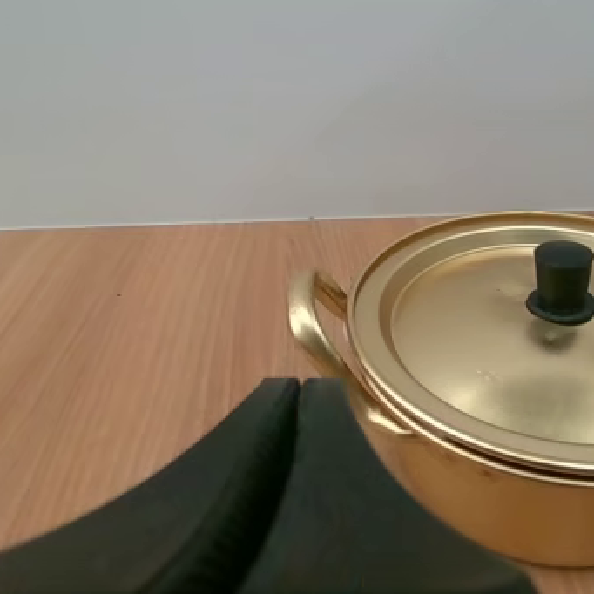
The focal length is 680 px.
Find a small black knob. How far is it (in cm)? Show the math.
Position in the image: (563, 300)
Opposite edges: (561, 241), (561, 324)
Apparent size = 324 − 241 = 83 px
Actual size ≈ 3.3 cm
Depth = focal length × actual size ÷ apparent size = 680 × 3.3 ÷ 83 = 27.0 cm
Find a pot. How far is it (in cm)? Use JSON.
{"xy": [551, 370], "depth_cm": 24.4}
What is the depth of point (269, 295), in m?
0.41
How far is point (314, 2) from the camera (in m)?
0.43
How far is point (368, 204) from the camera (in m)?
0.50
